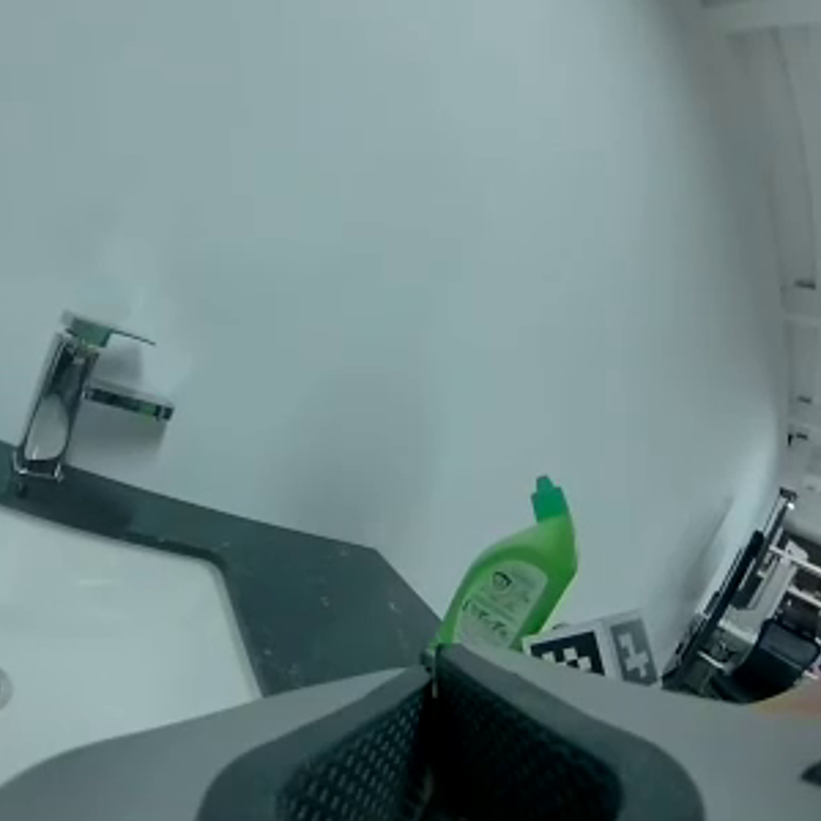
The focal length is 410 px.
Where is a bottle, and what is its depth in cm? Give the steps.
Pixel: (513, 570)
Edges: (483, 553), (554, 609)
Size in the image = sqrt((554 - 483)^2 + (609 - 553)^2) = 90 px
Actual size ≈ 8.0 cm
Distance = focal length * actual size / size in the image = 410 * 8.0 / 90 = 36.4 cm
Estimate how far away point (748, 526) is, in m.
3.045
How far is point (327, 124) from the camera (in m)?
0.430
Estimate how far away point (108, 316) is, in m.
0.374
